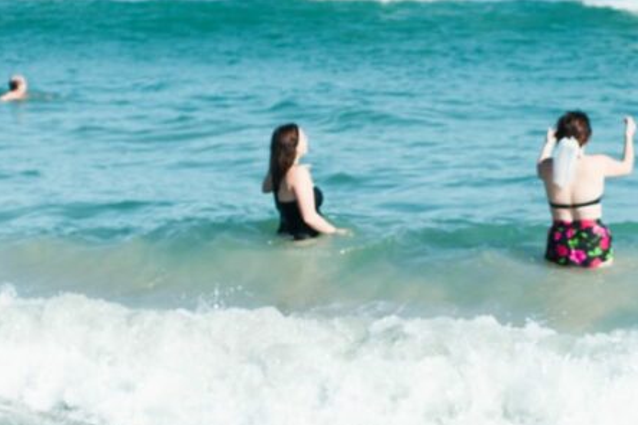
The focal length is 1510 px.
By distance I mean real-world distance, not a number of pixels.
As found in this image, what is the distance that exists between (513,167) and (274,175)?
3.29 meters

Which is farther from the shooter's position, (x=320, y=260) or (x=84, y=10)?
(x=84, y=10)

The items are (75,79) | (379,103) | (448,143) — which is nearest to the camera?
(448,143)

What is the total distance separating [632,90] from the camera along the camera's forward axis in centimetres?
1929

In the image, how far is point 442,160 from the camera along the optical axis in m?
14.2

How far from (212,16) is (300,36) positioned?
2.77 meters

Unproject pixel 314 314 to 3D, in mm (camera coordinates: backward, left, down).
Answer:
(-9638, 27, 650)

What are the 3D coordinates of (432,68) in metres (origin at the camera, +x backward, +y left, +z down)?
(-21.70, -1.63, -2.06)

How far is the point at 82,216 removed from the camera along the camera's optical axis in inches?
486

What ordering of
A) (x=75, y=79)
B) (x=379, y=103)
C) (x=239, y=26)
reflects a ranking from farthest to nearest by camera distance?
(x=239, y=26) > (x=75, y=79) > (x=379, y=103)

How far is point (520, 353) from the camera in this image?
26.4 feet

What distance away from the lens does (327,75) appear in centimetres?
2138

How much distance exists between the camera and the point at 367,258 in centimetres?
1064

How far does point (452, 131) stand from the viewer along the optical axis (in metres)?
15.9

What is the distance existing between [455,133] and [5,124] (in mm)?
5150

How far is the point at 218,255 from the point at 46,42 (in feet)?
54.3

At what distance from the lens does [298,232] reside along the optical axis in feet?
36.6

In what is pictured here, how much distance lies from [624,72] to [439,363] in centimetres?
1385

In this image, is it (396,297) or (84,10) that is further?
(84,10)

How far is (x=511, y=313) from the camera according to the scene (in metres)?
9.48

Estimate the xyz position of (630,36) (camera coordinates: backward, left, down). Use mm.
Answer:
(-24644, -5112, -2904)

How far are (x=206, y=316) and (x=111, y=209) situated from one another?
3593 millimetres

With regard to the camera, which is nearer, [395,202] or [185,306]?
[185,306]
